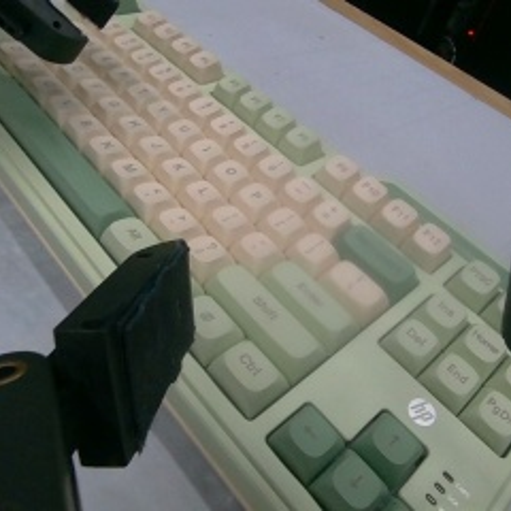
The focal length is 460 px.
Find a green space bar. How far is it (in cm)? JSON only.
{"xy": [99, 207], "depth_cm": 18.4}
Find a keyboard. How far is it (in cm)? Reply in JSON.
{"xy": [354, 401], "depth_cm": 15.9}
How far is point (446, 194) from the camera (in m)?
0.31
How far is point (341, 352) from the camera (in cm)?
17.0
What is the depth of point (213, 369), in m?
0.15
